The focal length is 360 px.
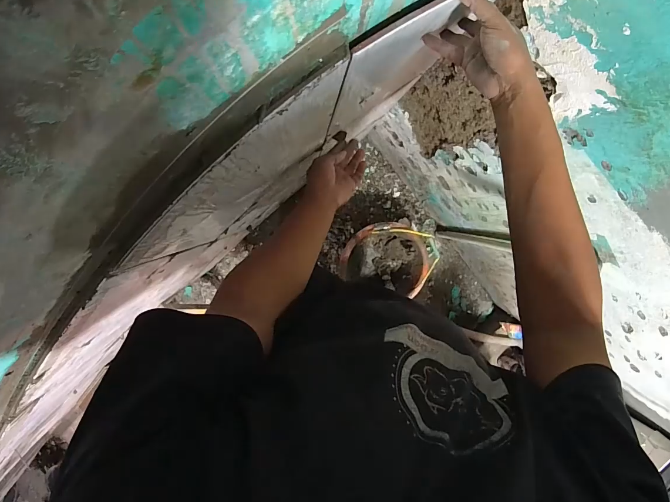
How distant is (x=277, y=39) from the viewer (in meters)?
0.167

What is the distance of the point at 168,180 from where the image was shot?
0.231m

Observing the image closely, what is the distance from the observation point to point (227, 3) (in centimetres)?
10.8

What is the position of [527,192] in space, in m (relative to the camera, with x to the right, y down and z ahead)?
(0.167, -0.052, 0.281)

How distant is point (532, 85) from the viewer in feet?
0.838

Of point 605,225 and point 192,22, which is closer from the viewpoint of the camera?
point 192,22

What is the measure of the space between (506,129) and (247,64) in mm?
230

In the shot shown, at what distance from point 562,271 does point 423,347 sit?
0.139 meters

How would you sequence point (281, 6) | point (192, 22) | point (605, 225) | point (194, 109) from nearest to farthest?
point (192, 22) → point (281, 6) → point (194, 109) → point (605, 225)

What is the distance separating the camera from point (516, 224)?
0.301 meters

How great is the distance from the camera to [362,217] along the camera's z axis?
1.320 m

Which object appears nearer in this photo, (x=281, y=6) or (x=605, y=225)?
(x=281, y=6)

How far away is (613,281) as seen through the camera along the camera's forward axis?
53.2cm

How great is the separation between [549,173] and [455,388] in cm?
19.6

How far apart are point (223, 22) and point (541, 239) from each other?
0.283 m

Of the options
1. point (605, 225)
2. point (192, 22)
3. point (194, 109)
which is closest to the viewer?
point (192, 22)

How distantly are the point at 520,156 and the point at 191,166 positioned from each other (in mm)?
266

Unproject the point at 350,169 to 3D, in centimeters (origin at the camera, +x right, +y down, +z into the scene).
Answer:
(2.5, -13.9, 60.9)

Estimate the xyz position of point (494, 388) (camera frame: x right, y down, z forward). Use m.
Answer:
(0.146, 0.126, 0.292)

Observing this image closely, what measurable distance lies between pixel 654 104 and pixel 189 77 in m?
0.418

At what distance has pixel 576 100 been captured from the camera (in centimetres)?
35.4

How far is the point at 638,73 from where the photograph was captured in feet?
0.776

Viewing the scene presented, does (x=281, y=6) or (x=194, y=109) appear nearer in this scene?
(x=281, y=6)
